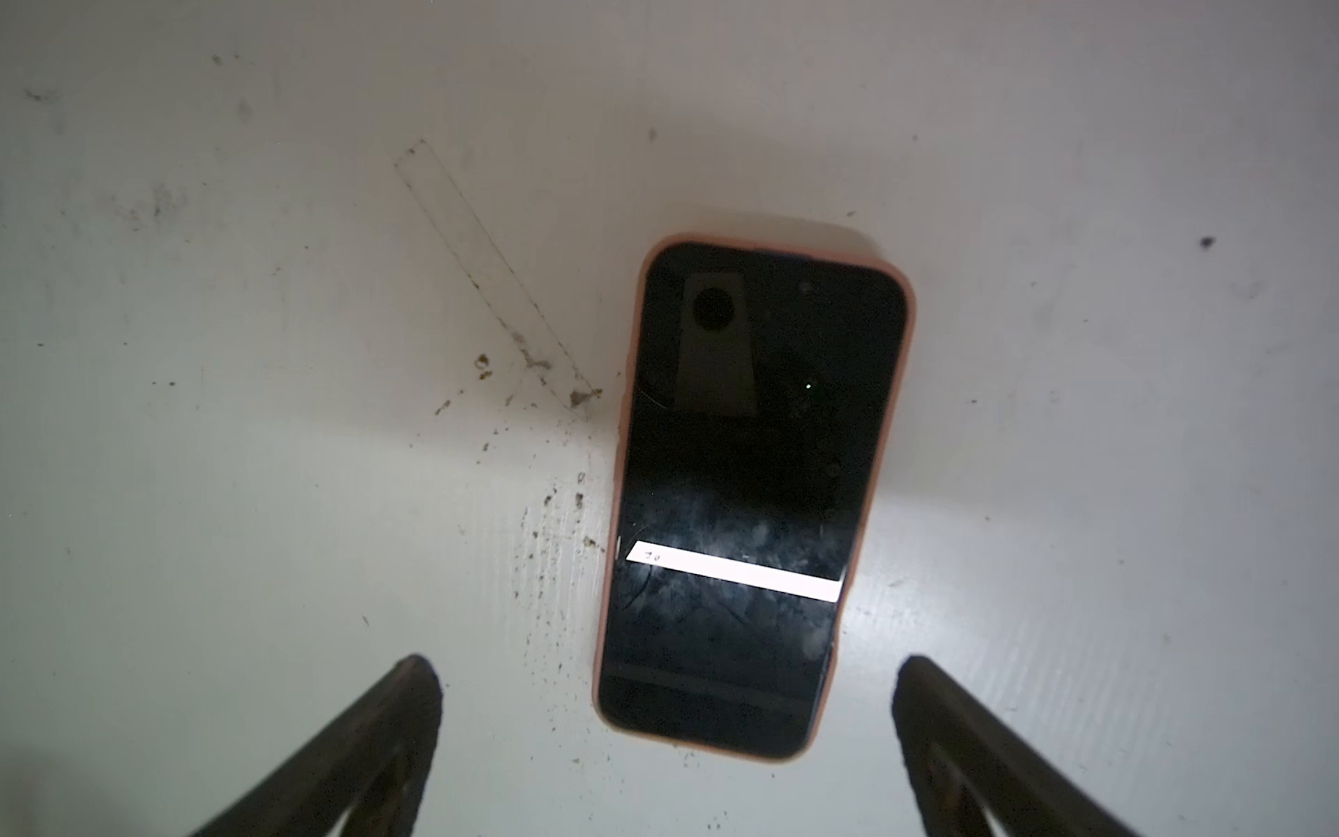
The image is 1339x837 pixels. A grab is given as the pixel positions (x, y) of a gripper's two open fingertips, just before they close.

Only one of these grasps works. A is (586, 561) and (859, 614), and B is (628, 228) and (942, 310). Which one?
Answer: A

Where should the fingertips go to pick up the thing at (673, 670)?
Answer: [[599, 455], [877, 549]]

